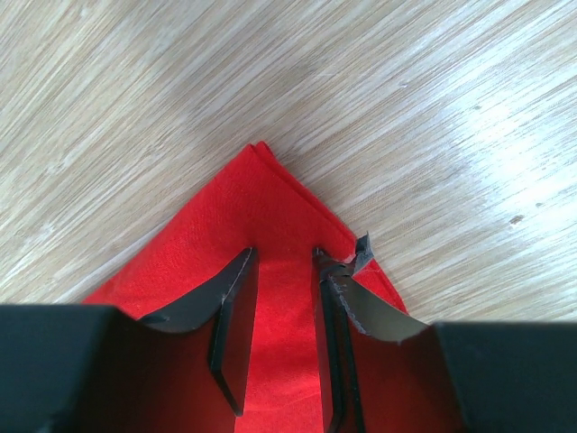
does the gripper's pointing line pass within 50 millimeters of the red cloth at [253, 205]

yes

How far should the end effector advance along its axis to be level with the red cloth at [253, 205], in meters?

Close to 0.016 meters.

